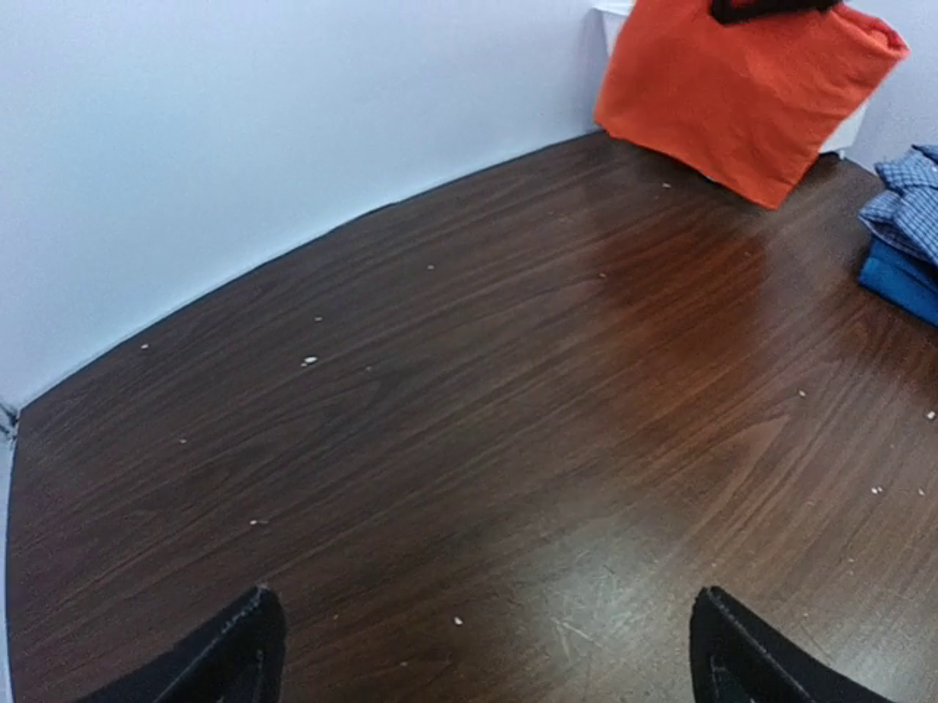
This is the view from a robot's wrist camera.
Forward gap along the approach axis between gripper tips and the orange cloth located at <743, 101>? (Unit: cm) Approximately 29.3 centimetres
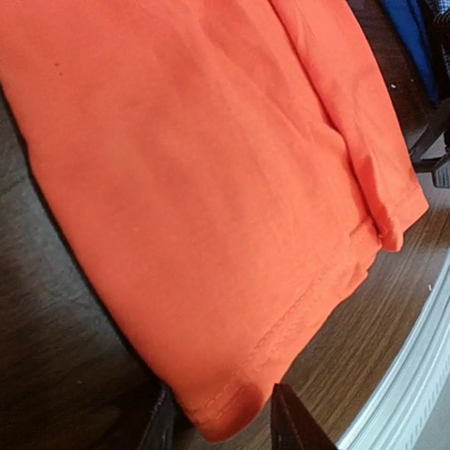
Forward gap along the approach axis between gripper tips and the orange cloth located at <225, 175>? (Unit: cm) Approximately 4.2 centimetres
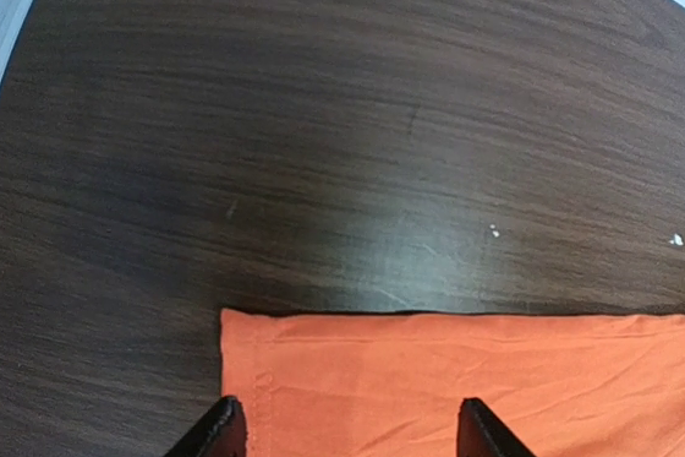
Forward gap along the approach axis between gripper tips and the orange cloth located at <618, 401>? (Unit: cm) Approximately 4.8 centimetres
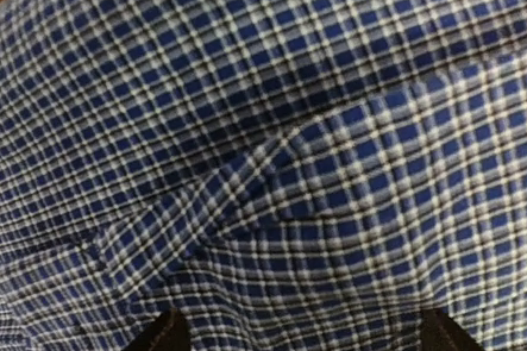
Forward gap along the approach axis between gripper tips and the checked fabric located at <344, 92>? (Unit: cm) Approximately 2.8 centimetres
